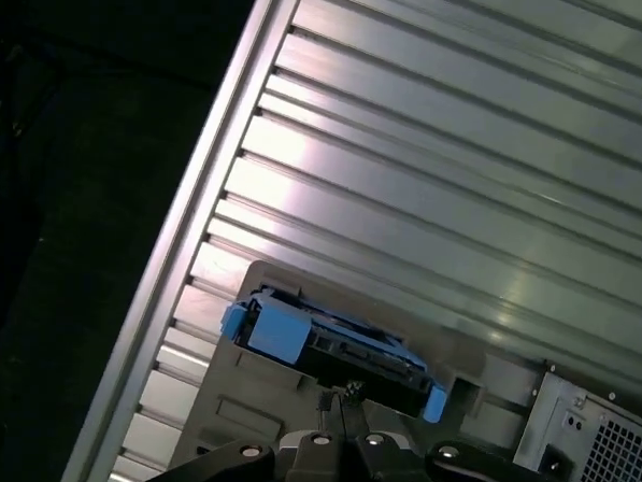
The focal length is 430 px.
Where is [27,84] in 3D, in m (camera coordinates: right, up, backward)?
(-0.800, 0.427, -1.137)

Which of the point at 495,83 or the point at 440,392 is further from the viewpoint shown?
the point at 495,83

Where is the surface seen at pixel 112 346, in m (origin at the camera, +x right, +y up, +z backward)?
(-0.573, -0.291, -1.150)

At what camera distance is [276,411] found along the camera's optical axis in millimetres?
353

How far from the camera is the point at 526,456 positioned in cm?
35.2

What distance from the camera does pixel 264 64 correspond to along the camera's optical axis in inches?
14.73

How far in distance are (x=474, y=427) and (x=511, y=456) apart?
0.040m

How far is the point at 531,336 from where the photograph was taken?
0.370 metres

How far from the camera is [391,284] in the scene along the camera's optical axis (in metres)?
0.370

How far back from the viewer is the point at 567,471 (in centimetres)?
31.4

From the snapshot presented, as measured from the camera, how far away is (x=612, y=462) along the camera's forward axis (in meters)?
0.280

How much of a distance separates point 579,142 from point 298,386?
32.3 centimetres

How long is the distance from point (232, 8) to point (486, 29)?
40.42 inches

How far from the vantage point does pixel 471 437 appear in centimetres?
36.5

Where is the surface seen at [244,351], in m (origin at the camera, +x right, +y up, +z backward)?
(-0.063, -0.090, -0.347)

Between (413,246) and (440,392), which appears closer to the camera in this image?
(440,392)

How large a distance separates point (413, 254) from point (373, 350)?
0.163 m

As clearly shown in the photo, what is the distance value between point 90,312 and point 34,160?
452 mm

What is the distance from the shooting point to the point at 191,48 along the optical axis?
1186mm

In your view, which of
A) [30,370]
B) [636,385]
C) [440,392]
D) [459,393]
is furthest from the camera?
[30,370]

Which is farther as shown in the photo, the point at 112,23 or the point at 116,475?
the point at 112,23

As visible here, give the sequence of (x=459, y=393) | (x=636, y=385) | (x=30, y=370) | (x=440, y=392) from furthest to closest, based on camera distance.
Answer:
(x=30, y=370)
(x=636, y=385)
(x=459, y=393)
(x=440, y=392)

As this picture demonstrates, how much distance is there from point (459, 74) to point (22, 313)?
4.171ft
